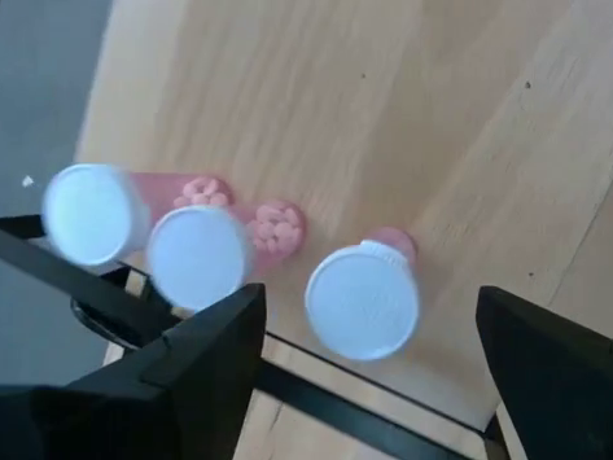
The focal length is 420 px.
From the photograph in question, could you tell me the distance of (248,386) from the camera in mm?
91

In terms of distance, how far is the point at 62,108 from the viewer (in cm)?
138.3

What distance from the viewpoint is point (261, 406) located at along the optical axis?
350 mm

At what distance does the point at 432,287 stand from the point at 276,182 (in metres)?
0.086

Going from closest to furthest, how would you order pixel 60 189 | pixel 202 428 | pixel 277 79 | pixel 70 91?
pixel 202 428, pixel 60 189, pixel 277 79, pixel 70 91

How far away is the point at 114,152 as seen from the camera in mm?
230

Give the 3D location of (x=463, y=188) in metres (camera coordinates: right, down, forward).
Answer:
(0.066, -0.017, 0.170)

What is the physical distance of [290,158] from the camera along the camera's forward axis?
195 millimetres

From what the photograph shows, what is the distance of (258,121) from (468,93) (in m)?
0.094

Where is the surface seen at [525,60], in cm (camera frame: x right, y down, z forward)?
(8.5, -6.6, 15.6)

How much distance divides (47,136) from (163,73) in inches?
56.49

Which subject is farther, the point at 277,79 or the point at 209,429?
the point at 277,79

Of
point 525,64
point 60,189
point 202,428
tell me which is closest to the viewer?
point 202,428

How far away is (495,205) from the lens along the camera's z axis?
0.547 feet

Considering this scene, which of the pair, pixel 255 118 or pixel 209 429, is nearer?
pixel 209 429

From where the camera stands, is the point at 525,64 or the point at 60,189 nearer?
the point at 60,189

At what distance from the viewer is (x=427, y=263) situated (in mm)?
179

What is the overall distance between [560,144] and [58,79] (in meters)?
1.556

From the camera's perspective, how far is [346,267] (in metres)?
0.115

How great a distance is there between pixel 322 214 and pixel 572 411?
0.137m

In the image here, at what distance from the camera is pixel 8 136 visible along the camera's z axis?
4.788ft

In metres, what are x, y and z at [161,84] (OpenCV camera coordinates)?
(-0.072, -0.072, 0.216)

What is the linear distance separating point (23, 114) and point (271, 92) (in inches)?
61.12
